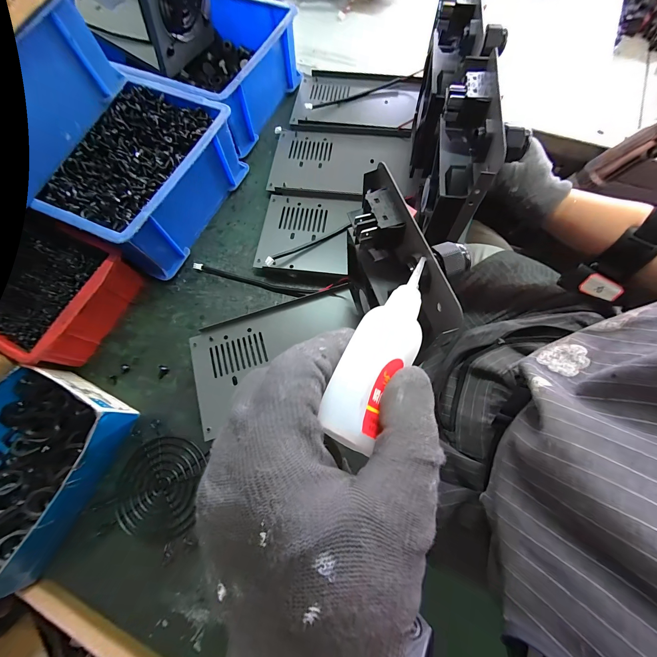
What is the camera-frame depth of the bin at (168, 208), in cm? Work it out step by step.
Edge pixels: (205, 98), (103, 241)
True size across the line of sight: about 20.9 cm
Size in the image = sqrt((205 - 103)^2 + (241 - 98)^2) = 176 px
Focal length: about 290 px
Distance = focal length * true size / size in the image = 290 * 20.9 / 176 = 34.4 cm
